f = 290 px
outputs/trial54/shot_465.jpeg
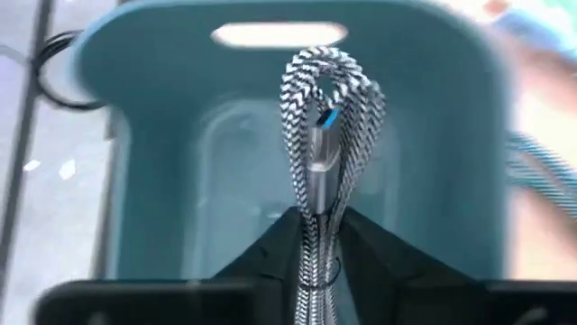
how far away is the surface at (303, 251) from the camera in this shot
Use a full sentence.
The depth at the surface at (303, 251) is 9.4 centimetres.
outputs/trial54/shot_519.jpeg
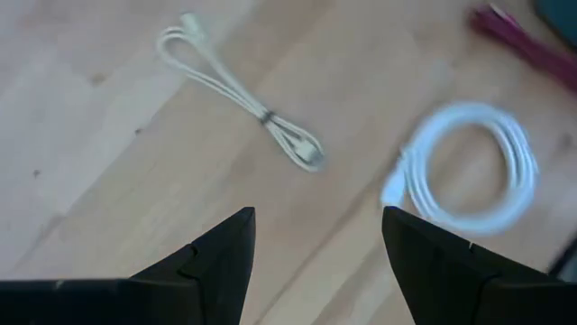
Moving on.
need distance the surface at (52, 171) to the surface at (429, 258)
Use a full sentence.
Between the surface at (52, 171) and the surface at (429, 258), the distance is 28.2 centimetres.
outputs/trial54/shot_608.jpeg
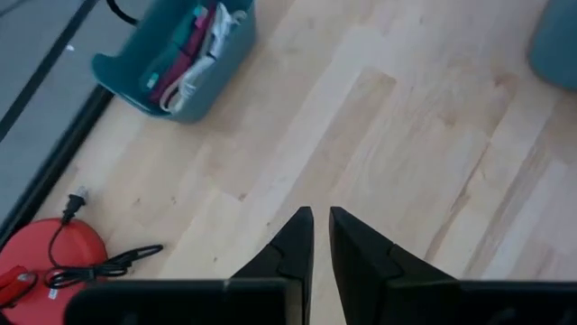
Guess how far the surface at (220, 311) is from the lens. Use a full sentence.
From the lens, the surface at (220, 311) is about 3.6 centimetres away.
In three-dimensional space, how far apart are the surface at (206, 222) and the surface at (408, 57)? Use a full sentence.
The real-world distance between the surface at (206, 222) and the surface at (408, 57) is approximately 35.9 centimetres.
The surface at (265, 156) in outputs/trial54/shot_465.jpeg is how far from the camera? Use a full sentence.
Along the camera's viewing axis, the surface at (265, 156) in outputs/trial54/shot_465.jpeg is 15.8 centimetres out.
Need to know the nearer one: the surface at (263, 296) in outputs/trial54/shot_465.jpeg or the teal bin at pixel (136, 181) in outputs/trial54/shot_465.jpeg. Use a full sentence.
Between the surface at (263, 296) in outputs/trial54/shot_465.jpeg and the teal bin at pixel (136, 181) in outputs/trial54/shot_465.jpeg, the lens is nearest to the surface at (263, 296) in outputs/trial54/shot_465.jpeg.
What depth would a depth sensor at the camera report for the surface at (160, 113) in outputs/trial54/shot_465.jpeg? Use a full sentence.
The z-distance from the camera to the surface at (160, 113) in outputs/trial54/shot_465.jpeg is 14.6 centimetres.
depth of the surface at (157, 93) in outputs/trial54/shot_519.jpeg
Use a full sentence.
Measured from the camera, the surface at (157, 93) in outputs/trial54/shot_519.jpeg is 24.5 centimetres away.
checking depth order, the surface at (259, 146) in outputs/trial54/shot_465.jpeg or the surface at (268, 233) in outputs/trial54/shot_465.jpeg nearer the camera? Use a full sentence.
Looking at the surface at (259, 146) in outputs/trial54/shot_465.jpeg and the surface at (268, 233) in outputs/trial54/shot_465.jpeg, the camera sits closer to the surface at (268, 233) in outputs/trial54/shot_465.jpeg.
